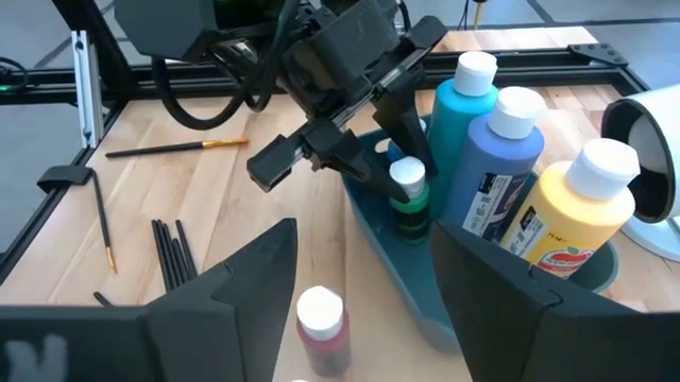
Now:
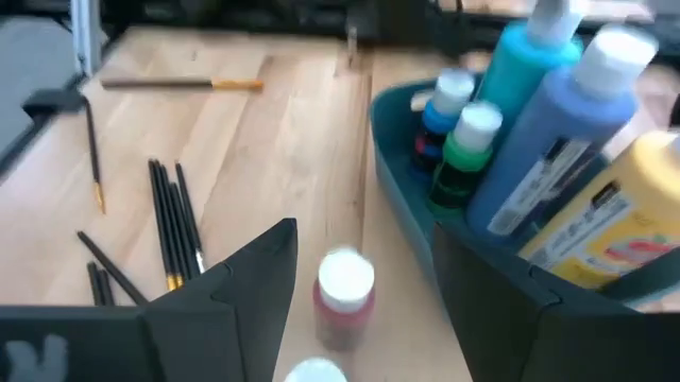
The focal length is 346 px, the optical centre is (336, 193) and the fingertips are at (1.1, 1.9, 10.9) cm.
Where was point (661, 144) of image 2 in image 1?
[559, 175]
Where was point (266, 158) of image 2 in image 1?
[255, 207]
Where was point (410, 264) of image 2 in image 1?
[388, 292]
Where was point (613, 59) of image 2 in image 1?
[514, 110]
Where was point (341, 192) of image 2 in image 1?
[323, 229]
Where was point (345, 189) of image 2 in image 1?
[327, 226]
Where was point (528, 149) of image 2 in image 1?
[468, 182]
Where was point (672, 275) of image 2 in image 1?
[599, 277]
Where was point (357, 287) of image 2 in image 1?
[329, 318]
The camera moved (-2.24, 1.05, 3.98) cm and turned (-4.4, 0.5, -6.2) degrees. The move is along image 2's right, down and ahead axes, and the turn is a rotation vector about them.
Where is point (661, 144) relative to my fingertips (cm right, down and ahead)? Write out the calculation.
Match in image 1: (559, 175)
Lens distortion: small
Corrected for the turn = (559, 175) rotated by (4.4, -0.5, 6.2) degrees = (558, 173)
Parallax in x = 558 - 661 = -103 px
Pixels from centre = 558 - 336 = 222 px
Depth = (focal length × move right - pixels from centre × move ahead) / parallax = (346 × (-2.24) - 222 × 3.98) / (-103) = (-775.04 - 883.56) / (-103) = -1658.6 / (-103) = 16.1 cm
Right of the camera ≈ 15.3 cm
Down from the camera ≈ -2.3 cm
From the fingertips = (right, down, depth) - fingertips = (15.3, -2.3, 16.1) - (1.1, 1.9, 10.9) = (14.2, -4.2, 5.2) cm
Between the fingers? no
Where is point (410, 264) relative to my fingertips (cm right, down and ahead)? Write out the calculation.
Match in image 1: (388, 292)
Lens distortion: small
Corrected for the turn = (388, 292) rotated by (4.4, -0.5, 6.2) degrees = (375, 269)
Parallax in x = 375 - 410 = -35 px
Pixels from centre = 375 - 336 = 39 px
Depth = (focal length × move right - pixels from centre × move ahead) / parallax = (346 × (-2.24) - 39 × 3.98) / (-35) = (-775.04 - 155.22) / (-35) = -930.26 / (-35) = 26.6 cm
Right of the camera = (x - centre x) × depth / focal length = (410 - 336) × 26.6 / 346 = 5.7 cm
Down from the camera = (y - centre y) × depth / focal length = (264 - 193) × 26.6 / 346 = 5.5 cm
From the fingertips = (right, down, depth) - fingertips = (5.7, 5.5, 26.6) - (1.1, 1.9, 10.9) = (4.6, 3.6, 15.7) cm
Between the fingers? no
